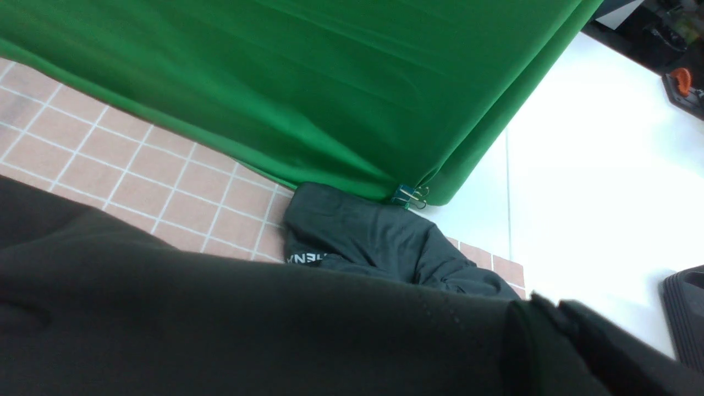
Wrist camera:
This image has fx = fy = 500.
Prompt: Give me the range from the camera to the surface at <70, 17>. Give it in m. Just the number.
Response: 0.469

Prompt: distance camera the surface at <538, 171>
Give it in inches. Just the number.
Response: 29.4

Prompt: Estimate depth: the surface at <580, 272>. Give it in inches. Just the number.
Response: 26.0

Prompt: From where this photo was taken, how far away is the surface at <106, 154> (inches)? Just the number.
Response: 19.0

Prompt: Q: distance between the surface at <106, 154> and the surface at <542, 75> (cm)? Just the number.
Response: 42.4

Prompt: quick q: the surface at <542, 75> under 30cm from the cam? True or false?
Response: False.

